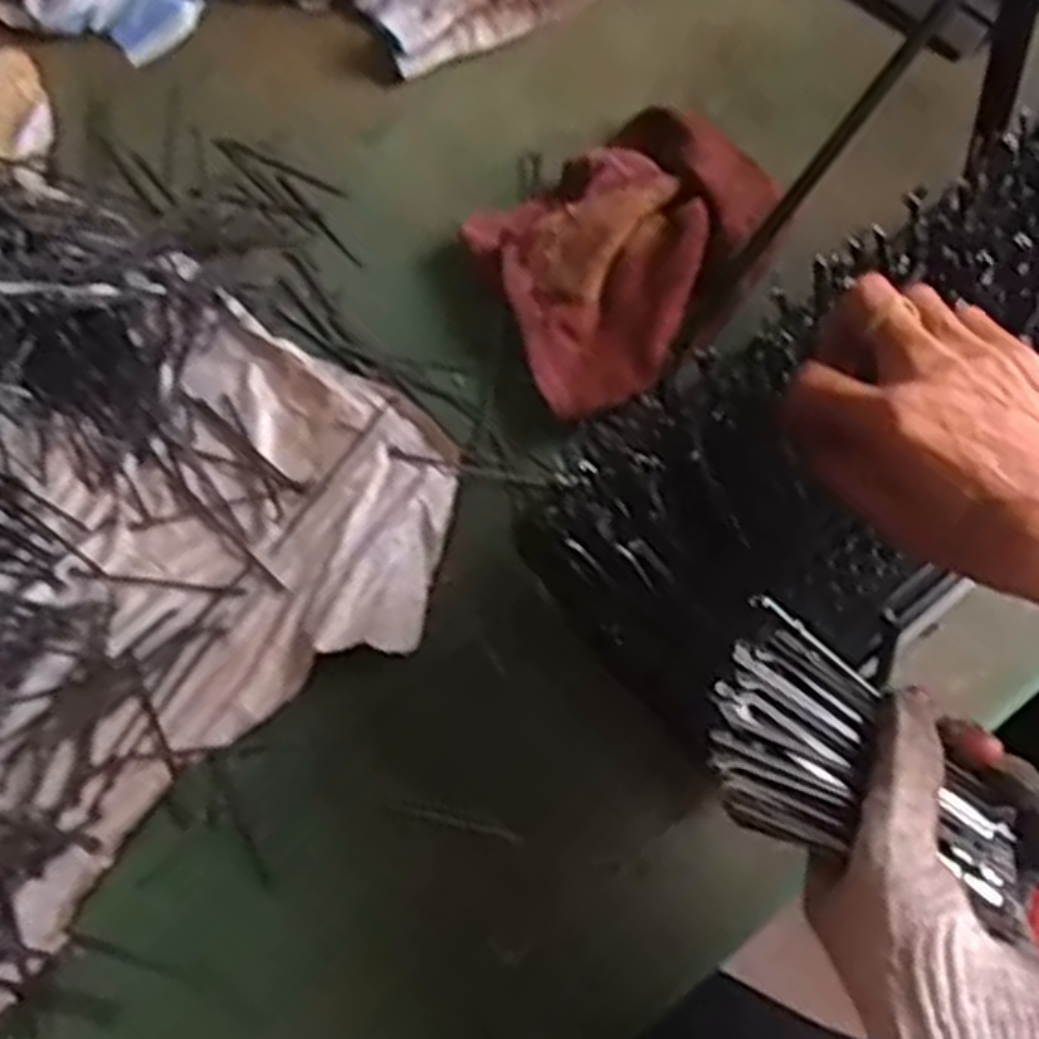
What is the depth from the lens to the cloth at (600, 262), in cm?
64.9
